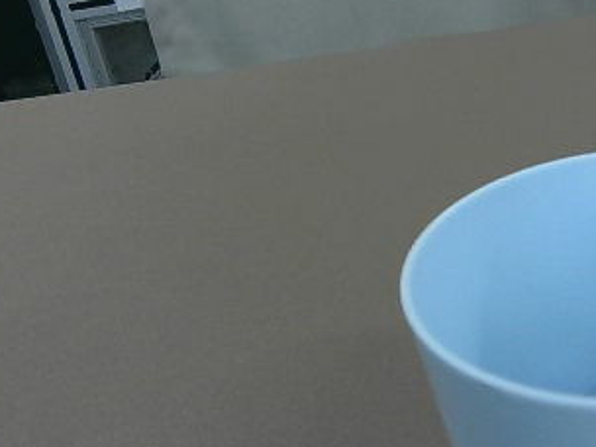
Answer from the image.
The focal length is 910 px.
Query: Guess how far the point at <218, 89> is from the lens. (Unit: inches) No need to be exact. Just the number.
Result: 21
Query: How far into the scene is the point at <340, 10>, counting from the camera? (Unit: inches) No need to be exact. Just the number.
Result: 44
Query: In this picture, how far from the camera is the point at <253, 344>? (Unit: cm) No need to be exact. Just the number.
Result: 30
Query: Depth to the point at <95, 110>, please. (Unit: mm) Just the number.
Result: 555
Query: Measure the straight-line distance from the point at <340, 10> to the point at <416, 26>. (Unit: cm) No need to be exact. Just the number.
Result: 10
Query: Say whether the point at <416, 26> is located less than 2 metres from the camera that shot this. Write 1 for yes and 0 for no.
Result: 1
